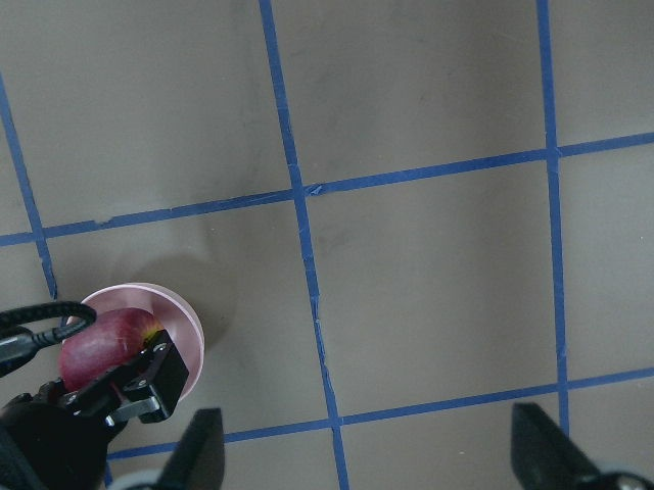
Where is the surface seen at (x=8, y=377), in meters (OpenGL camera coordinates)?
(-0.324, -0.136, -0.469)

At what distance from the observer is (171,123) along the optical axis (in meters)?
0.42

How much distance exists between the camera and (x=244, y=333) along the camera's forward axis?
467 millimetres

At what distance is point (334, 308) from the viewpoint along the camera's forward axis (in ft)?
1.52

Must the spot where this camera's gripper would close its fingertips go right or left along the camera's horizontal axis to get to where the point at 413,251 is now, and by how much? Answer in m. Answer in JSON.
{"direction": "right", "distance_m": 0.066}

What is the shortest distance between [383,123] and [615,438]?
418 mm

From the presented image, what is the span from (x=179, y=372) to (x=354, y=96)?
0.28m

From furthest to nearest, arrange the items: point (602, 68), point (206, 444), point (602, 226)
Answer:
point (602, 226), point (602, 68), point (206, 444)

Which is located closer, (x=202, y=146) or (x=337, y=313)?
(x=202, y=146)

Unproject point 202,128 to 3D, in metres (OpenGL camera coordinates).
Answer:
(-0.117, 0.102, -0.424)

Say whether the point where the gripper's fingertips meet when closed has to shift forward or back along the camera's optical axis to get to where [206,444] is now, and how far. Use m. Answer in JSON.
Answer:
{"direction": "back", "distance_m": 0.033}

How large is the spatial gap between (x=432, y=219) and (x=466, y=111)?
10.3cm

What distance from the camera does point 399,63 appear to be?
418mm

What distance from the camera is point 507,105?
429mm

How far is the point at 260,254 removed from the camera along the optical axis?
0.45 meters

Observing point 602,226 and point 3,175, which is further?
point 602,226

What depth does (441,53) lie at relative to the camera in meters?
0.42

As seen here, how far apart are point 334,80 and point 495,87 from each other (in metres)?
0.14

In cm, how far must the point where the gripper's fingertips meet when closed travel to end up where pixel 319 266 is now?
29.9

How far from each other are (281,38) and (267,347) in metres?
0.29

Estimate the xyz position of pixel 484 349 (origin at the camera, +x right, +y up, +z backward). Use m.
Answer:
(0.154, -0.109, -0.478)

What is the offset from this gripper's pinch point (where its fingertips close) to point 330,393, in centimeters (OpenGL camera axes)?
(-1.3, -9.6, -32.4)

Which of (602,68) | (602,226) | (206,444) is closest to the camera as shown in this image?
(206,444)

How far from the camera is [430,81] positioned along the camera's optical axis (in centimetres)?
42.2

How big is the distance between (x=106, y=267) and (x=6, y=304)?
0.11 meters

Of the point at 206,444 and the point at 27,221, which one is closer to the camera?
the point at 206,444

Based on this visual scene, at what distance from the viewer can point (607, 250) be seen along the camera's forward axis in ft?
1.51
